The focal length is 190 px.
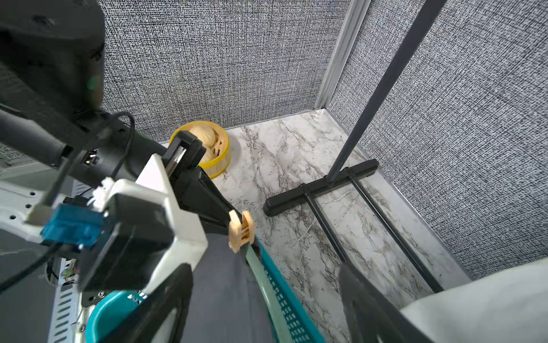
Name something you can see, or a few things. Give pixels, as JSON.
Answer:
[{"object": "pale green hanger", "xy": [260, 275]}, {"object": "beige clothespin", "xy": [241, 230]}]

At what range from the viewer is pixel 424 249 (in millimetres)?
499

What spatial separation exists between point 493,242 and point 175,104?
34.69 inches

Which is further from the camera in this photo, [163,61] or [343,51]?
[343,51]

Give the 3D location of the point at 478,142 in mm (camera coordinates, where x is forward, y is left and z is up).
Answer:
(431, -479, 50)

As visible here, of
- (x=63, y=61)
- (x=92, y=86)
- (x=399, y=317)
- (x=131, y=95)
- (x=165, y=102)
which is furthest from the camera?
(x=165, y=102)

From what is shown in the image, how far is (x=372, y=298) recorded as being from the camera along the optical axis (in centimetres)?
6.9

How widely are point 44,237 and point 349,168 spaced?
60.6cm

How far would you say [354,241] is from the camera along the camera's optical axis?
492 mm

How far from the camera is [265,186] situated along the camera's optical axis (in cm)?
55.8

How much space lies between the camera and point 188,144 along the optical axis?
159 mm

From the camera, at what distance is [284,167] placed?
23.89 inches

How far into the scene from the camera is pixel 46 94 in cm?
10.5

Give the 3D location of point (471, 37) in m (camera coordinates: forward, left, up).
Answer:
(0.407, -0.437, 0.257)

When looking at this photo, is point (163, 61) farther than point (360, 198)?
No

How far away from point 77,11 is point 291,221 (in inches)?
19.03

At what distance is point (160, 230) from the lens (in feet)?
0.291

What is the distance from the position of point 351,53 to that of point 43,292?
992mm
